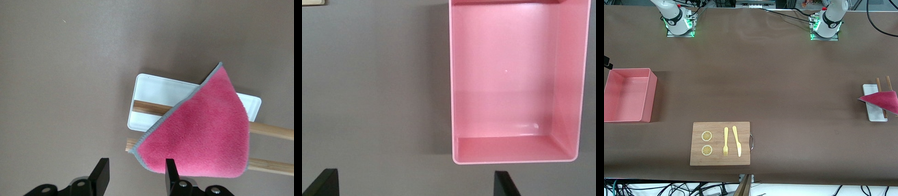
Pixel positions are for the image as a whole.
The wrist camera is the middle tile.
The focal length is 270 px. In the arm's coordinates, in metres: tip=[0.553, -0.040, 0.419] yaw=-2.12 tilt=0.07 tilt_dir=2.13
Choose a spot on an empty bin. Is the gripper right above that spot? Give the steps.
Empty bin: pixel (582, 71)
Going straight down, the gripper lands at: (435, 72)
Gap right in the image ≈ 0.266 m
Gap up in the image ≈ 0.014 m
Image right, in the arm's axes = (cos(yaw), sin(yaw)) = (cos(-2.12), sin(-2.12)) = (-0.522, -0.853)
Image up, in the arm's axes = (-sin(yaw), cos(yaw)) = (0.853, -0.522)
Move = gap right × image right + gap up × image up = 0.266 × (-0.522, -0.853) + 0.014 × (0.853, -0.522) = (-0.127, -0.234) m
Target = tip + move = (0.553, -0.040) + (-0.127, -0.234) = (0.426, -0.274) m
Length of the move = √((-0.127)² + (-0.234)²) = 0.266 m
Lined up (within 0.02 m)? 0.266 ≥ 0.02, so no
